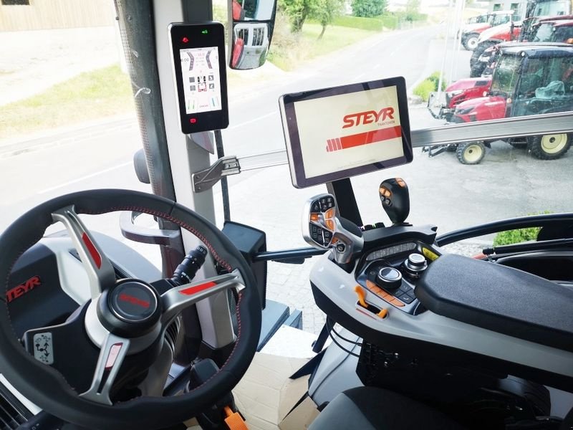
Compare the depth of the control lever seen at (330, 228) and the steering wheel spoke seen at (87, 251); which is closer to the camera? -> the steering wheel spoke
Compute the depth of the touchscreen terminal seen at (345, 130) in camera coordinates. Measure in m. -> 1.29m
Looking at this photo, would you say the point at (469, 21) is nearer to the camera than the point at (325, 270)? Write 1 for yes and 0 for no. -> 0
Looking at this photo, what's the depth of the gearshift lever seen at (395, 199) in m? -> 1.29m
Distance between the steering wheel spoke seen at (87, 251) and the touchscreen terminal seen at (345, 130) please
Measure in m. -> 0.66m
